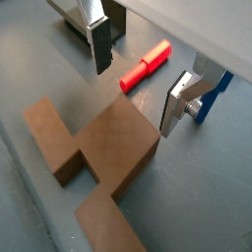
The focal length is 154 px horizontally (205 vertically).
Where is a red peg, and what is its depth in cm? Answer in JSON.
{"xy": [145, 65], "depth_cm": 22.9}
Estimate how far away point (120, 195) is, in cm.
16.1
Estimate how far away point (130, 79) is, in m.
0.22
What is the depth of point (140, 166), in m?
0.16
